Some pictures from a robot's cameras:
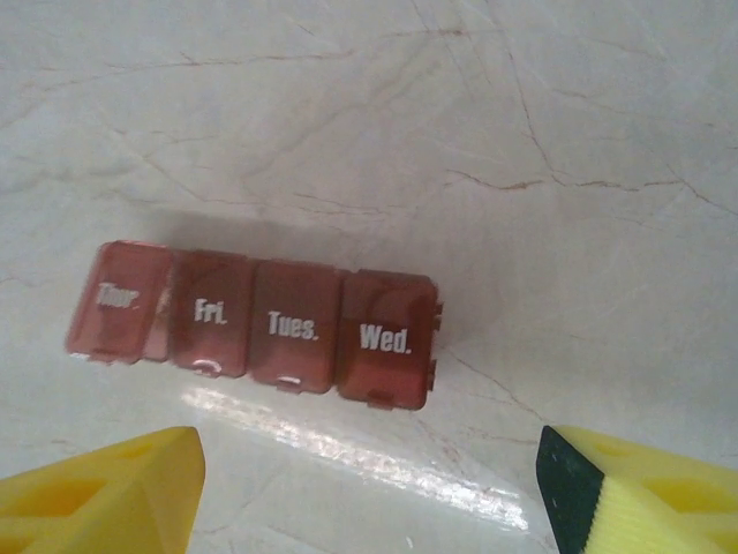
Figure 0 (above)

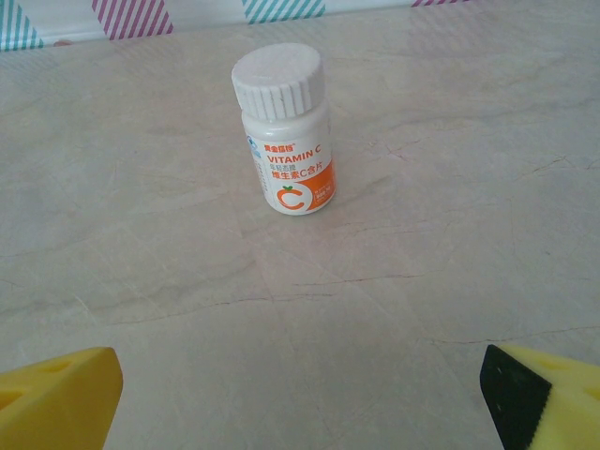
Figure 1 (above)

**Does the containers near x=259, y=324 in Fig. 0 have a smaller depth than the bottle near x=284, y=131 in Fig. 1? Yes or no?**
yes

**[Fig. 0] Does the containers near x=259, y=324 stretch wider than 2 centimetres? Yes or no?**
yes

